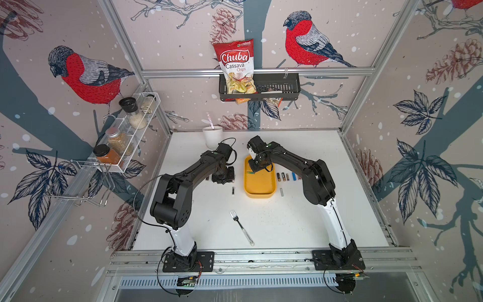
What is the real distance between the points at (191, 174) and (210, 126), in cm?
60.5
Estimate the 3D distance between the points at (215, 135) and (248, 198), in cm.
39.8
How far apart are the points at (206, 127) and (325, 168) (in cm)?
73.6
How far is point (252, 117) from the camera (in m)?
1.226
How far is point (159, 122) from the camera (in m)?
1.182
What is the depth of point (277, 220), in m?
0.857
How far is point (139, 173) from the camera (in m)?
0.961
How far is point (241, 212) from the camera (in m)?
0.880
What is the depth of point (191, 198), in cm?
51.0
